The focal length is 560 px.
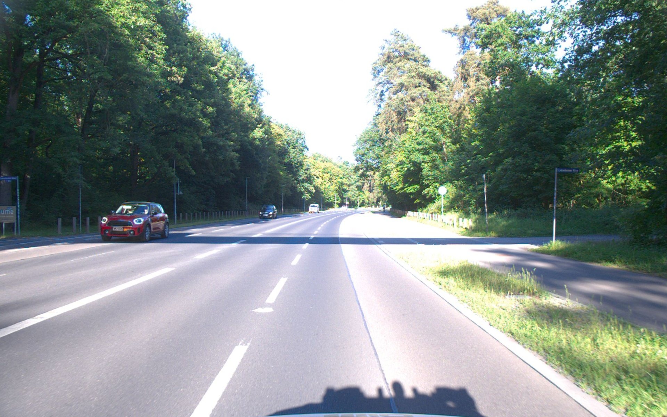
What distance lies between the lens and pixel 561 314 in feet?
25.3

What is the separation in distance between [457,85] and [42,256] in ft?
181

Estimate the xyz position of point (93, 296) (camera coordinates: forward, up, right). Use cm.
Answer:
(941, -147, -412)

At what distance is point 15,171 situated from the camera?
30651 millimetres

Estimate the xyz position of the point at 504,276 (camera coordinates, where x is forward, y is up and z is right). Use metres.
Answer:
(12.08, -1.46, 3.57)

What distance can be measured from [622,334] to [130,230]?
66.6 feet

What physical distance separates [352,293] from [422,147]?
4917 centimetres

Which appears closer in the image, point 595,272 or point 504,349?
point 504,349

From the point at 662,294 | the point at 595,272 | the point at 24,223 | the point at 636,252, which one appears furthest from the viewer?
the point at 24,223

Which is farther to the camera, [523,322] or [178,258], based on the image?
[178,258]

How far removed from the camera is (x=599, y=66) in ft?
59.1

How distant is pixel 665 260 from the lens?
14018 mm

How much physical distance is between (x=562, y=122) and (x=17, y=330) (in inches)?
1364

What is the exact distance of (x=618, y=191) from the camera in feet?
132

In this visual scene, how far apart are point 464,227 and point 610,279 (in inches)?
879

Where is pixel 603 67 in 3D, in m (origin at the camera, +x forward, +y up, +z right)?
(17.87, 4.17, 8.44)

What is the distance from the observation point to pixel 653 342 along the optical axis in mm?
5699

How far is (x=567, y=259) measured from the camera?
1664 centimetres

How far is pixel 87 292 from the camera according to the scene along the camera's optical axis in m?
9.91

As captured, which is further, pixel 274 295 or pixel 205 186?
pixel 205 186

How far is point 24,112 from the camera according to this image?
35.0 meters

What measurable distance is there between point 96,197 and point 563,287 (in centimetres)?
3778

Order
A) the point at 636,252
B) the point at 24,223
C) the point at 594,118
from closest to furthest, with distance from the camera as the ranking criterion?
the point at 636,252
the point at 594,118
the point at 24,223
